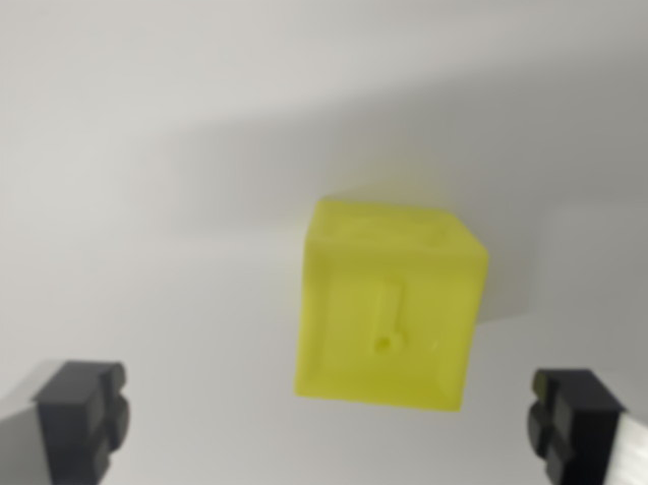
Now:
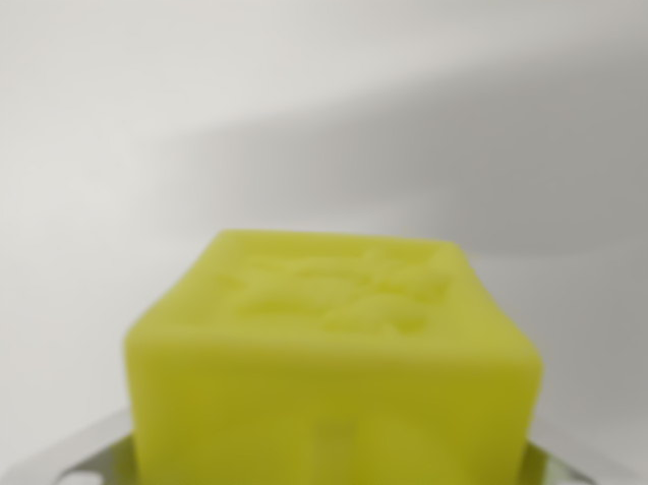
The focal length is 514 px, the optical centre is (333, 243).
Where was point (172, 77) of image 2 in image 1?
[219, 103]
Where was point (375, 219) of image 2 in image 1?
hidden
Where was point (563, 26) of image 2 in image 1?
[621, 66]
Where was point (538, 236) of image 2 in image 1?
[583, 274]
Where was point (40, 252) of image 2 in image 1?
[73, 275]
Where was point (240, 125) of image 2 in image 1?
[286, 154]
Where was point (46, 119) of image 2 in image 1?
[86, 141]
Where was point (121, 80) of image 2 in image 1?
[167, 105]
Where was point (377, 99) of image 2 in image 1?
[428, 132]
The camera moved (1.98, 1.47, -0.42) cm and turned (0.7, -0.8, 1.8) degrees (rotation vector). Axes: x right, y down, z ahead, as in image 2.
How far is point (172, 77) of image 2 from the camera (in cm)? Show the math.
In image 1: (219, 103)
Lens distortion: small
Without the rotation = (219, 103) rotated by (-0.7, 0.8, -1.8) degrees = (223, 114)
Shift in x = 223 - 172 = 51 px
Pixels from centre = 223 - 333 = -110 px
Depth = (focal length * move right - pixels from centre * move ahead) / shift = (514 * 1.98 - (-110) * (-0.42)) / 51 = (1017.72 - 46.2) / 51 = 971.52 / 51 = 19.0 cm
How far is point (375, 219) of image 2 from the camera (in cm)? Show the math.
In image 1: hidden, so can't triangulate
Depth by eye ~ 21.0 cm
